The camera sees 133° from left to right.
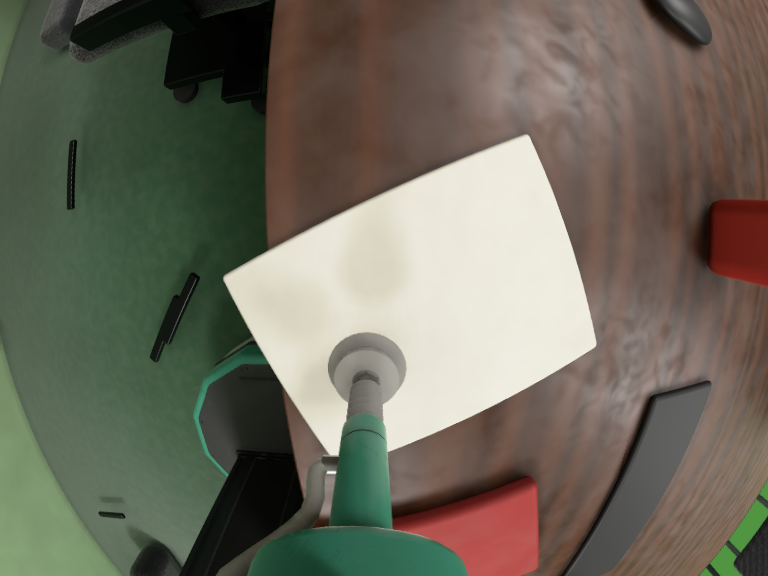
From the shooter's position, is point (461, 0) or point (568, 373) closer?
point (461, 0)

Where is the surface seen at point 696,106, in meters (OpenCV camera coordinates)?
(0.335, -0.194, 0.201)

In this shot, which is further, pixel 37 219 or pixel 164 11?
pixel 37 219

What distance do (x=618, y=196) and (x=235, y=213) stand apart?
3.256 feet

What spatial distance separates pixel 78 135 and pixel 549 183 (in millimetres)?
1606

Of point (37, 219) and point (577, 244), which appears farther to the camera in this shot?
point (37, 219)

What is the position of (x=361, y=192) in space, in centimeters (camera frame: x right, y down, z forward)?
(-1.5, -6.3, 21.1)

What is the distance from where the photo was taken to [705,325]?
9.72 inches

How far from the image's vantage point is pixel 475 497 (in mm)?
255

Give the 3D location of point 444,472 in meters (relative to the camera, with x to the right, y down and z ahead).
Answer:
(0.053, 0.162, 0.257)

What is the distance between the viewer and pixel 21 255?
905 millimetres

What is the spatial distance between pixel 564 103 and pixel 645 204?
0.374 feet

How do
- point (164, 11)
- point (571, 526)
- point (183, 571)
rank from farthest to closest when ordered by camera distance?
point (183, 571), point (164, 11), point (571, 526)

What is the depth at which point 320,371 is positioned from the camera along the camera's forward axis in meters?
0.227

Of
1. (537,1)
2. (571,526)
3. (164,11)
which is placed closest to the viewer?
(537,1)

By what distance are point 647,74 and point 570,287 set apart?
0.760 ft

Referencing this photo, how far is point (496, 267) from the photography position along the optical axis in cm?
21.8

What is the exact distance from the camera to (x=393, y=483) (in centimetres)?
25.7

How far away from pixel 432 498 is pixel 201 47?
3.926 feet

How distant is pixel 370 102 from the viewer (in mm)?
200

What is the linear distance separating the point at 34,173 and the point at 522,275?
1.895 metres

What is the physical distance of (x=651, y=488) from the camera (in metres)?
0.276

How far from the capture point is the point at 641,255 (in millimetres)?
228
